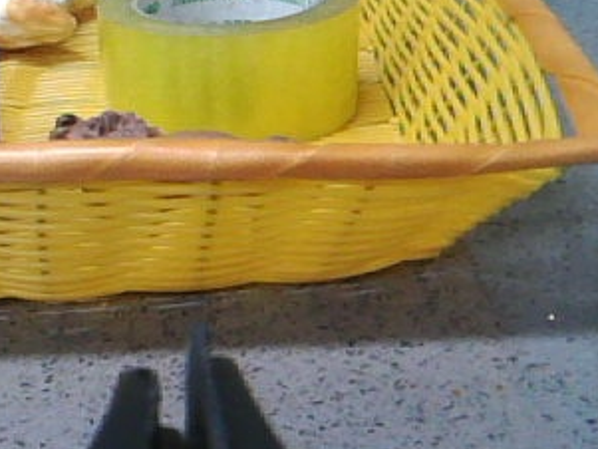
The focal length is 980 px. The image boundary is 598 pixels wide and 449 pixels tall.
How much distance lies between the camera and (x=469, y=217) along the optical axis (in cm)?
28.3

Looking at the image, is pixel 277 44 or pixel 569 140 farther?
pixel 277 44

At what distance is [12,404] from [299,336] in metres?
0.08

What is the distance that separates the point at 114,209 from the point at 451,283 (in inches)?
4.53

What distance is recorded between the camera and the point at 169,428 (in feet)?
0.32

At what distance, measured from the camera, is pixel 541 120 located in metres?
0.29

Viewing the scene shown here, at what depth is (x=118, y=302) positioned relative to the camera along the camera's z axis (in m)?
0.30

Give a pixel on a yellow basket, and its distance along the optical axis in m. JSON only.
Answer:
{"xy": [132, 225], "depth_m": 0.262}

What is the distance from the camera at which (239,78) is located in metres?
0.37

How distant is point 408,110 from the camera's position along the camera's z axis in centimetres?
40.4

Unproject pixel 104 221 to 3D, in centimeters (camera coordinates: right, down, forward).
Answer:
(-5.2, -0.1, 25.8)

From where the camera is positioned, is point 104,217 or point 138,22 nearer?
point 104,217

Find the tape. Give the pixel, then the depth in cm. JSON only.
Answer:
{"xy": [229, 48], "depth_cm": 36.3}

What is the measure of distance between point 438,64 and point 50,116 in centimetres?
17.1

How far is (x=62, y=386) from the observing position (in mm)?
266

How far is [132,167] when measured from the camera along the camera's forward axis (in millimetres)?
240

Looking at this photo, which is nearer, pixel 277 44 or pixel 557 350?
pixel 557 350

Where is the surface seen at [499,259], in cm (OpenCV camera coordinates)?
(6.3, 1.1, 32.8)

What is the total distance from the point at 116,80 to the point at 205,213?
0.490 feet
